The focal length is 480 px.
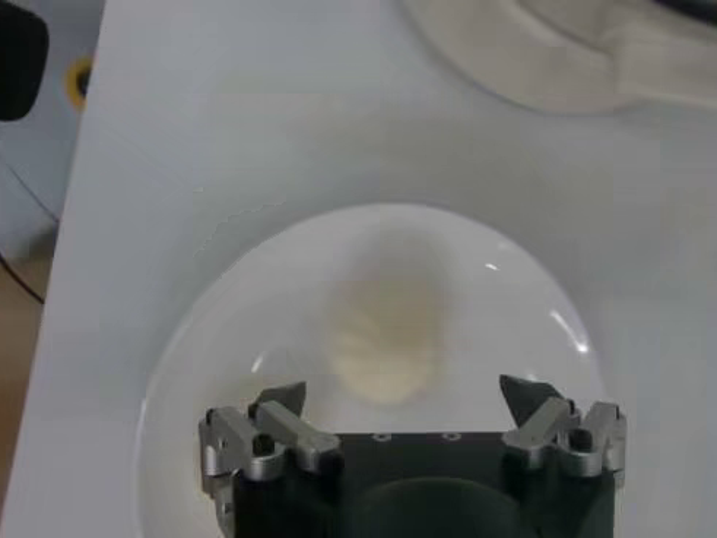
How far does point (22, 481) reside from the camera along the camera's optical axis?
0.288 metres

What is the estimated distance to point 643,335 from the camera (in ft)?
1.218

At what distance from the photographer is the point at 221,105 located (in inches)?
12.48

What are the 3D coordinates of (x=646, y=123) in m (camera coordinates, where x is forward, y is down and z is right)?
(0.378, -0.118, 0.234)

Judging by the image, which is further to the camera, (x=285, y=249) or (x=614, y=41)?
(x=285, y=249)

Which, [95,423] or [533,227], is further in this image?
[533,227]

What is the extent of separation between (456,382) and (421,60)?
23.0 centimetres

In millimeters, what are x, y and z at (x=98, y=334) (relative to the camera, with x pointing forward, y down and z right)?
(298, 40, -157)

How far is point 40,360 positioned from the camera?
293 millimetres

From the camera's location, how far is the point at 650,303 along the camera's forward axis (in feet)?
1.225

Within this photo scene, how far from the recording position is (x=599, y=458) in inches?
5.69

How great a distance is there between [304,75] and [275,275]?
0.138 metres

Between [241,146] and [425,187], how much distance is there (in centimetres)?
12.7

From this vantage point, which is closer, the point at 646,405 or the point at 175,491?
the point at 175,491

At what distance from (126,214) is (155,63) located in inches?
3.81

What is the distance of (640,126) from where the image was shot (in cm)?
37.7

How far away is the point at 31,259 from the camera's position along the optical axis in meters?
0.816
